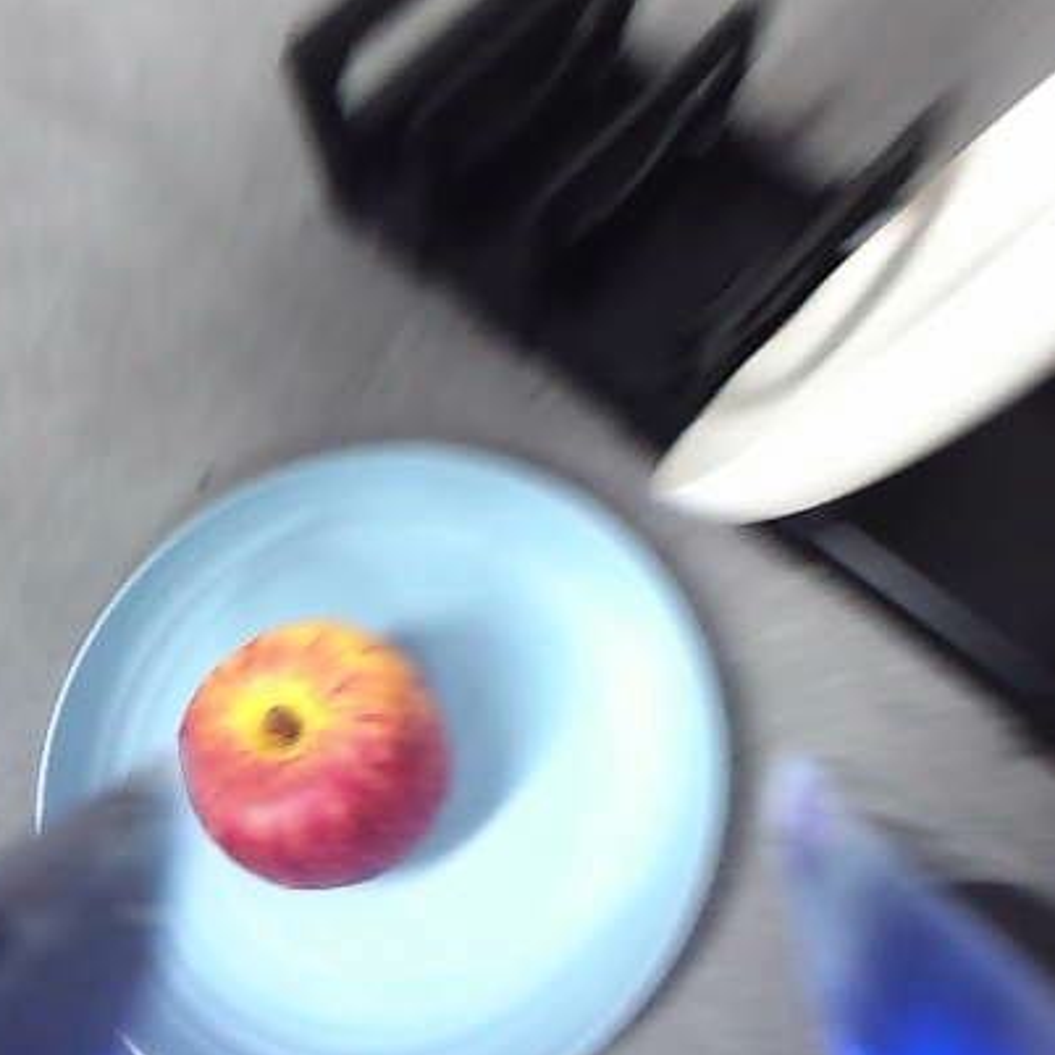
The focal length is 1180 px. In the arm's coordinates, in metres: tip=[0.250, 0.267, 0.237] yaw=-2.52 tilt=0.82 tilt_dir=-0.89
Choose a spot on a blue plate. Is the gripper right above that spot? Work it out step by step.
Blue plate: at (366, 1032)
Going straight down, the gripper lands at: (532, 987)
Gap right in the image ≈ -0.048 m
Gap up in the image ≈ -0.011 m
Image right, in the arm's axes = (cos(yaw), sin(yaw)) = (cos(-2.52), sin(-2.52)) = (-0.813, -0.582)
Image up, in the arm's axes = (-sin(yaw), cos(yaw)) = (0.582, -0.813)
Move = gap right · image right + gap up · image up = -0.048 · (-0.813, -0.582) + (-0.011) · (0.582, -0.813) = (0.033, 0.037) m
Target = tip + move = (0.250, 0.267) + (0.033, 0.037) = (0.283, 0.304) m
Distance to move = √(0.033² + 0.037²) = 0.050 m
Lined up (within 0.02 m)? 0.050 ≥ 0.02, so no
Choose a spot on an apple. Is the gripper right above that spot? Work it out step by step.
Apple: at (313, 746)
Going straight down, the gripper lands at: (532, 987)
Gap right in the image ≈ -0.055 m
Gap up in the image ≈ 0.053 m
Image right, in the arm's axes = (cos(yaw), sin(yaw)) = (cos(-2.52), sin(-2.52)) = (-0.813, -0.582)
Image up, in the arm's axes = (-sin(yaw), cos(yaw)) = (0.582, -0.813)
Move = gap right · image right + gap up · image up = -0.055 · (-0.813, -0.582) + 0.053 · (0.582, -0.813) = (0.076, -0.011) m
Target = tip + move = (0.250, 0.267) + (0.076, -0.011) = (0.326, 0.256) m
Distance to move = √(0.076² + (-0.011)²) = 0.077 m
Lined up (within 0.02 m)? 0.077 ≥ 0.02, so no
